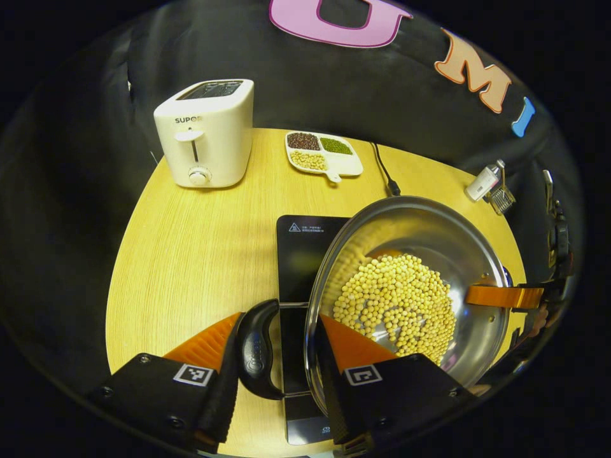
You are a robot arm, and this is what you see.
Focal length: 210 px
What's the camera depth reading for pixel (254, 79)? A rough figure will do. Tell me briefly. I'd say 13 in.
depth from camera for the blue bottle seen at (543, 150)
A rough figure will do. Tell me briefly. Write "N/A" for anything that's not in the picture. N/A
Find a pot. Give the pixel, then the depth in inches. Write "N/A" for anything that's not in the picture. (428, 228), 9 in
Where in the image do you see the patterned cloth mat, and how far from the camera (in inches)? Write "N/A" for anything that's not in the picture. N/A
which is deeper pixel (312, 319) or pixel (219, 260)
Tell me briefly. Looks like pixel (219, 260).
